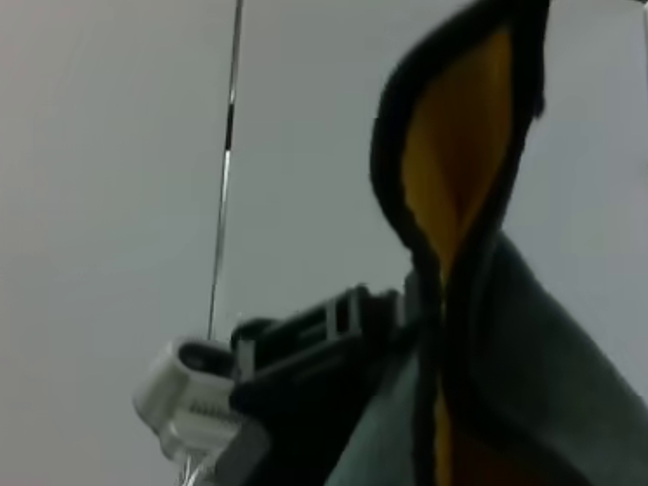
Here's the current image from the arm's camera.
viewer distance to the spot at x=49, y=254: 82 centimetres
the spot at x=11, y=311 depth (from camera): 79 centimetres
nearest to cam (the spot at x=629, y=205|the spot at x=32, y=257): the spot at x=32, y=257
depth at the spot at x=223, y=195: 87 centimetres
